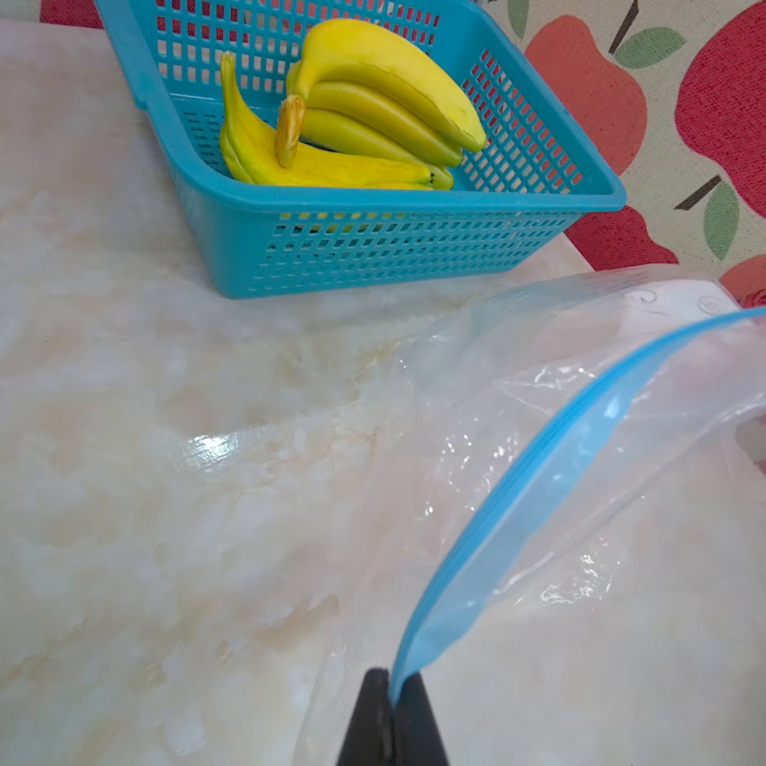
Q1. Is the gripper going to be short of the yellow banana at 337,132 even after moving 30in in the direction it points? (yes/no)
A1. No.

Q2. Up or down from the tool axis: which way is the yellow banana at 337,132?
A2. You'd move up.

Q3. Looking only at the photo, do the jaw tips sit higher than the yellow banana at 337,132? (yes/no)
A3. No.

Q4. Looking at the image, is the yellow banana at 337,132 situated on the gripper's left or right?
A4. My answer: left.

